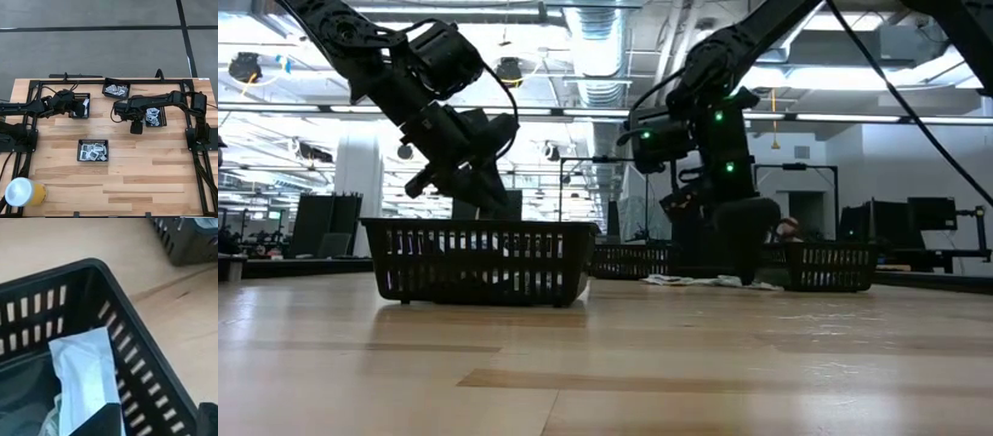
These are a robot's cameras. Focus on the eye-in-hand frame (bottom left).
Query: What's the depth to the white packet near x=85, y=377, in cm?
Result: 19.1 cm or so.
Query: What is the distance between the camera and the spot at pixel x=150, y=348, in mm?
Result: The camera is 175 mm from the spot at pixel x=150, y=348.
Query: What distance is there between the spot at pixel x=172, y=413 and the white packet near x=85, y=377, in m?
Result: Close to 0.048 m.
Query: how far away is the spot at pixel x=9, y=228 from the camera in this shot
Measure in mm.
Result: 259 mm.
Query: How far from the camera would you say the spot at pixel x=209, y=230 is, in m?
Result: Estimated at 0.234 m.
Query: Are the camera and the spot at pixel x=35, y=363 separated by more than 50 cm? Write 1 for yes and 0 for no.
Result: 0
